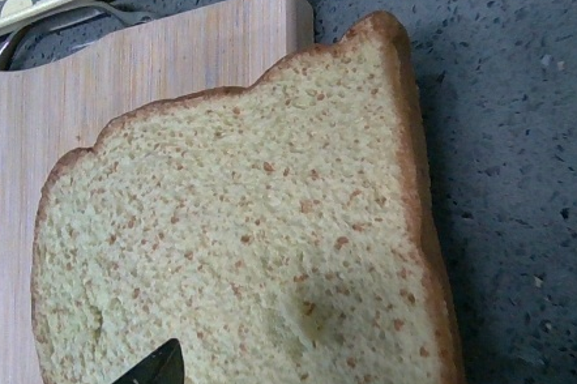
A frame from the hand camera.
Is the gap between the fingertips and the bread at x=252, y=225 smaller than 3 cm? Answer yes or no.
No

